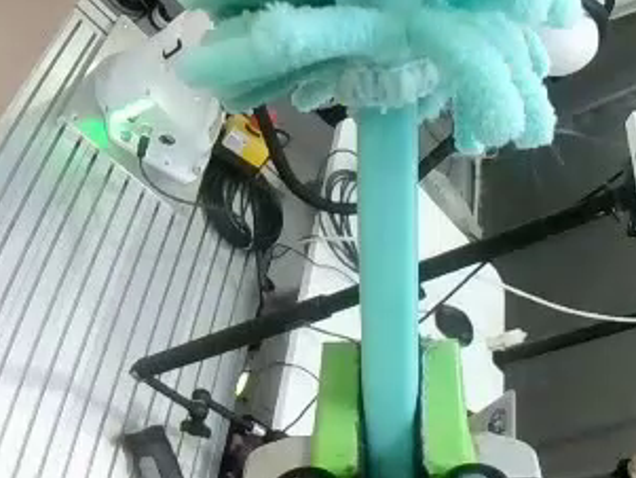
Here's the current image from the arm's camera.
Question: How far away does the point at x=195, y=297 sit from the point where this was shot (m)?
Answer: It's 1.257 metres away.

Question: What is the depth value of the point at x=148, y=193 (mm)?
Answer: 1198 millimetres from the camera.

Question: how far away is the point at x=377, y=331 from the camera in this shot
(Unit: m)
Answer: Estimated at 0.124 metres.

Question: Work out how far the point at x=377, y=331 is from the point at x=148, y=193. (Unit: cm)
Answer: 111.3 centimetres

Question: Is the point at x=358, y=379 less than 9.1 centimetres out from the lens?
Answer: No.

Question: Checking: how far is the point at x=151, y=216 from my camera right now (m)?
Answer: Approximately 1.195 metres.

